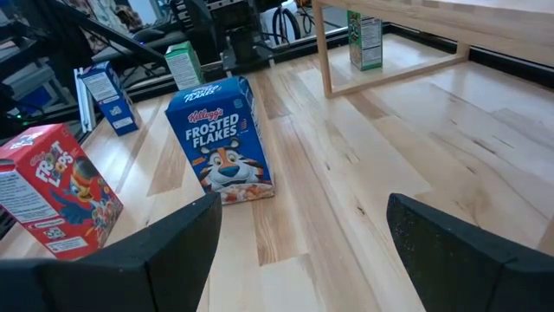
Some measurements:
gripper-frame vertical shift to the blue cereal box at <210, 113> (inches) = up: 0.2
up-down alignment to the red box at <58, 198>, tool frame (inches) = down: 2.8
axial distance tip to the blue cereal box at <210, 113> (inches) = 6.0
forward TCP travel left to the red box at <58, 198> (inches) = 5.2
